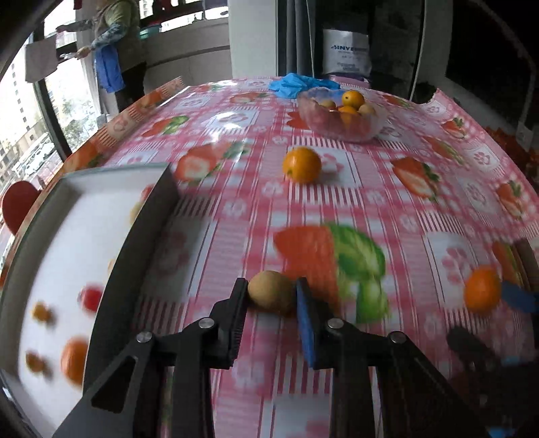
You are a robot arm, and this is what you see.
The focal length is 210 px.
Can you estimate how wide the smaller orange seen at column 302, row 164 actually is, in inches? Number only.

1.3

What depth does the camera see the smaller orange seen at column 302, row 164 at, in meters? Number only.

0.167

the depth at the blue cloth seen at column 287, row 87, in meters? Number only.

0.349

